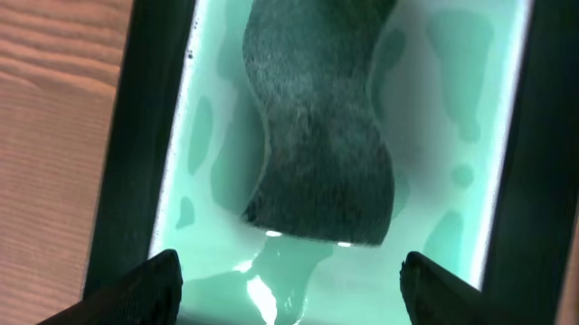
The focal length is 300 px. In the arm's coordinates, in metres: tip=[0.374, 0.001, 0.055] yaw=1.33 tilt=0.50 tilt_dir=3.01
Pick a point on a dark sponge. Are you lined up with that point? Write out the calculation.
Dark sponge: pixel (322, 199)
Spot straight below the gripper: (294, 244)
Error right in the picture ≈ 0.011 m
Error up in the picture ≈ 0.020 m
Picture right, in the arm's axes = (cos(yaw), sin(yaw)) = (cos(1.33), sin(1.33)) = (0.238, 0.971)
Picture up, in the arm's axes = (-sin(yaw), cos(yaw)) = (-0.971, 0.238)
Move = error right × picture right + error up × picture up = 0.011 × (0.238, 0.971) + 0.020 × (-0.971, 0.238) = (-0.017, 0.015) m
New position = tip + move = (0.374, 0.001) + (-0.017, 0.015) = (0.357, 0.016) m
Length of the move = √((-0.017)² + 0.015²) = 0.023 m
Lined up (within 0.02 m)? 0.023 ≥ 0.02, so no
